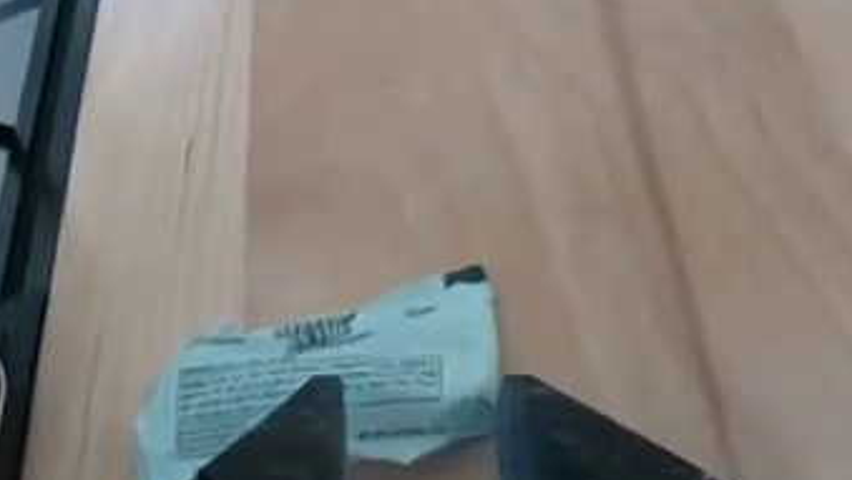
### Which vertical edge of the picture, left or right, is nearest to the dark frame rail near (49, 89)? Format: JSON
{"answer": "left"}

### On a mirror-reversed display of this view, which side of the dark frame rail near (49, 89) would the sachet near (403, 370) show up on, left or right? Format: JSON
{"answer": "left"}

